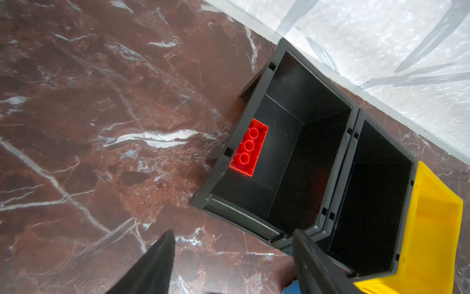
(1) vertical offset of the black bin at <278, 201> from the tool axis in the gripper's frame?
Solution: 7.5 cm down
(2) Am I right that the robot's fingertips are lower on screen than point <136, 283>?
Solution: No
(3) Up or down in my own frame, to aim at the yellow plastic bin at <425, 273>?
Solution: Down
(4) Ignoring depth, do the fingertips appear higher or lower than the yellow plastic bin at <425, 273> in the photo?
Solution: Higher
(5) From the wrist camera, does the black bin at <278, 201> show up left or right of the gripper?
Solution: Right
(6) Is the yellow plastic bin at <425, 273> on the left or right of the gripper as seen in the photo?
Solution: Right
